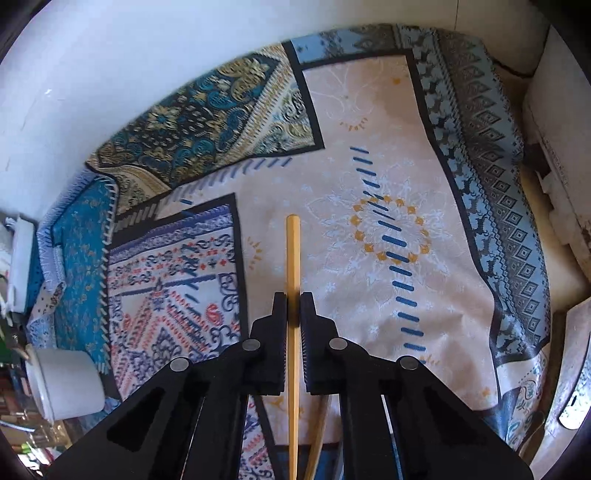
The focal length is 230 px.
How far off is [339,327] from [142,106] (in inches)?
9.75

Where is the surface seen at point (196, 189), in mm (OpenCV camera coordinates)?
(-79, -46, 180)

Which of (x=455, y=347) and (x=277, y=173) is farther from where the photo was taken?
(x=277, y=173)

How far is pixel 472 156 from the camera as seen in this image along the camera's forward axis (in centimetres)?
13.3

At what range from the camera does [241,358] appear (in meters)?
0.07

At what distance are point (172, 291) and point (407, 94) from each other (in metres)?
0.25

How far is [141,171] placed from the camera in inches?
8.37

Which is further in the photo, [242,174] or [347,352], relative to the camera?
[242,174]

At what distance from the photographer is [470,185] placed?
0.13 m

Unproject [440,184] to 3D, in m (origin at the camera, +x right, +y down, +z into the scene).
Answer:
(0.112, -0.045, 0.138)

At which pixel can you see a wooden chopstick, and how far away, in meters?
(292,254), 0.118 meters

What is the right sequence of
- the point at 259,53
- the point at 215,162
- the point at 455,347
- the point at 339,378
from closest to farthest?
the point at 339,378 → the point at 455,347 → the point at 259,53 → the point at 215,162

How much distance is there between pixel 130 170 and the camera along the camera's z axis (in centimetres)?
21.1

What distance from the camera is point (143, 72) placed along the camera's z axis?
121mm

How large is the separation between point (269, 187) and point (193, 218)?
0.07m

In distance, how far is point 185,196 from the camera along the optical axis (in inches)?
7.16

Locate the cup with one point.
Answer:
(62, 380)

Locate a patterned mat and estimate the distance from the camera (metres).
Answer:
(387,229), 0.137 metres

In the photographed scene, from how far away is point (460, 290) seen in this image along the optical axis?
0.11 m

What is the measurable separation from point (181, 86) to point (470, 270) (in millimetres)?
262
